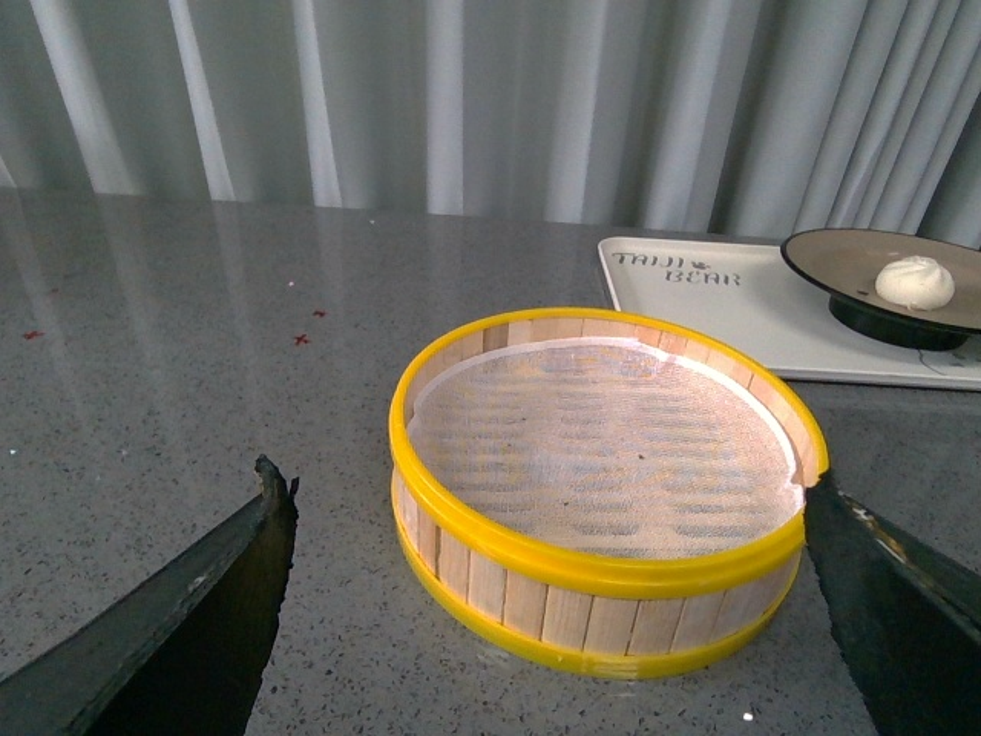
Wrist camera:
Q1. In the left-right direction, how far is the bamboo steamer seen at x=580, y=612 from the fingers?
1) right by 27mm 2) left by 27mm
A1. 1)

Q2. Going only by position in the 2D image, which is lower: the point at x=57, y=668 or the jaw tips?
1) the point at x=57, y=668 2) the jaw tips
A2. 1)

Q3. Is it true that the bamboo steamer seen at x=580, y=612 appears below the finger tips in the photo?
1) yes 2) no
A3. 1)

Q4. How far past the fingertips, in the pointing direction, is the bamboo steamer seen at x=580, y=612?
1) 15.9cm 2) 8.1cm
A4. 2)

